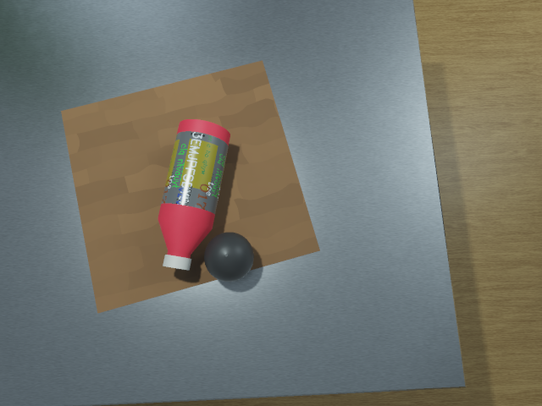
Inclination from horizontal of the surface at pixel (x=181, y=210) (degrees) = 1
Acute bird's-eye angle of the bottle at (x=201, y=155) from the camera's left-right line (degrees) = 81
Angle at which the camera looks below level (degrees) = 79
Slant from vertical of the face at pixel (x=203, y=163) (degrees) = 65
